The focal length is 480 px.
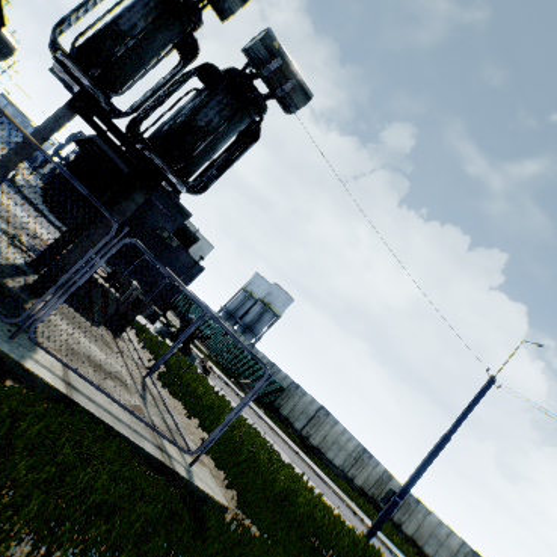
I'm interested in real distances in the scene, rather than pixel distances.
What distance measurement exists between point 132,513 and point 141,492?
0.56 m

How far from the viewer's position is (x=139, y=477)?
6430 millimetres

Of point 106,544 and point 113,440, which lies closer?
point 106,544

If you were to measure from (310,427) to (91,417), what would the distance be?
35171mm

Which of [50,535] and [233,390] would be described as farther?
[233,390]

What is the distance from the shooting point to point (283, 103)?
11020 mm

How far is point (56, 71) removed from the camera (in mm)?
11102

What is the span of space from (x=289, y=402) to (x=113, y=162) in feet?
80.0

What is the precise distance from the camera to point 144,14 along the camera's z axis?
973cm

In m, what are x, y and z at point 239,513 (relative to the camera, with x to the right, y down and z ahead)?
(-0.71, 4.20, 8.79)

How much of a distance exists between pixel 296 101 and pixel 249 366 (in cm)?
3299

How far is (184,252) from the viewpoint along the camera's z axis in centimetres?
3886

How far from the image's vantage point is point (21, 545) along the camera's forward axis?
150 inches

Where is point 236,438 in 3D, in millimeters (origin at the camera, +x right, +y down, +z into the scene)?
(-1108, 4110, 12624)

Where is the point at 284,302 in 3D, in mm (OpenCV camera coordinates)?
(777, 3268, 68685)

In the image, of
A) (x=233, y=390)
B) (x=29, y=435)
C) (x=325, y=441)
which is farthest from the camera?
(x=325, y=441)

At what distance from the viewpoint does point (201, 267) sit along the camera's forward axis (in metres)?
39.8

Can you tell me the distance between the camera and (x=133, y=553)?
16.0 ft

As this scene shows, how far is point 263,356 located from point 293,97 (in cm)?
4040

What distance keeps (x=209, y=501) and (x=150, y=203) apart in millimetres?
31261

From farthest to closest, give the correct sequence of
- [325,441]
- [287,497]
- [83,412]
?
1. [325,441]
2. [287,497]
3. [83,412]

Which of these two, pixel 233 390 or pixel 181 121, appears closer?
pixel 181 121

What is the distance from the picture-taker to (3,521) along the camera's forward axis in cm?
362
